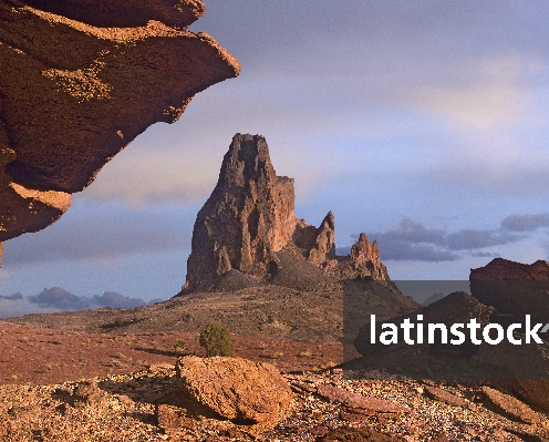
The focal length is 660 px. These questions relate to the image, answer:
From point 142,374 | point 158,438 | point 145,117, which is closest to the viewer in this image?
point 158,438

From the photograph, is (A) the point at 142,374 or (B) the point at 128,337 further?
(B) the point at 128,337

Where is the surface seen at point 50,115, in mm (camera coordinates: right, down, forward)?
(-5883, -2766, 17641)

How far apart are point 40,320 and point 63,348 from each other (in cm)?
2954

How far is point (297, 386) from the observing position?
49.7 feet

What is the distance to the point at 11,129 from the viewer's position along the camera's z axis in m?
17.8

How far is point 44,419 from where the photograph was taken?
41.3ft

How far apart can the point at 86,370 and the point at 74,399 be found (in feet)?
19.6

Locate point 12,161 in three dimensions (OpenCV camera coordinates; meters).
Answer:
(-7.54, -1.73, 19.43)

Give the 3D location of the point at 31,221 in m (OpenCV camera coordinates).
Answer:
(-8.26, 0.00, 22.92)

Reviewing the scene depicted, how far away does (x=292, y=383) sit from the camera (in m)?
15.2

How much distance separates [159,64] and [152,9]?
1552 millimetres

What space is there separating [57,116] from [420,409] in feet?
38.7

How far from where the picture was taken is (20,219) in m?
22.5

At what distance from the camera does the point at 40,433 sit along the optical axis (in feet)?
39.3

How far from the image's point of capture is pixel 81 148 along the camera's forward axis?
19.8 m

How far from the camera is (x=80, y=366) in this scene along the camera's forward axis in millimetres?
20282

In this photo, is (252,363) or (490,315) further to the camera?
(490,315)

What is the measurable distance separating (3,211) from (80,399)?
32.4ft

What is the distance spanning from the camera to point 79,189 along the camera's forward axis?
74.5 feet

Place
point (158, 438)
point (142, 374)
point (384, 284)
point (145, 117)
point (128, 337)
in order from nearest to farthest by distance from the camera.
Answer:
point (158, 438)
point (142, 374)
point (145, 117)
point (128, 337)
point (384, 284)

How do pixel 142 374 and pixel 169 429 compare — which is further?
pixel 142 374

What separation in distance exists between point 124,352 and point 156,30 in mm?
13075
